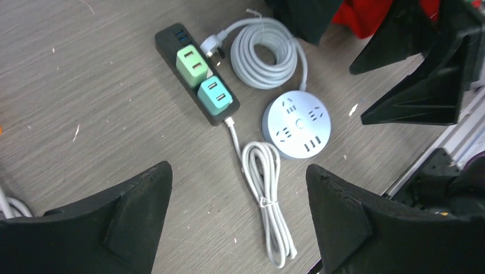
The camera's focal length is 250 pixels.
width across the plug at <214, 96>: 3.8cm.
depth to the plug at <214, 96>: 31.1cm.
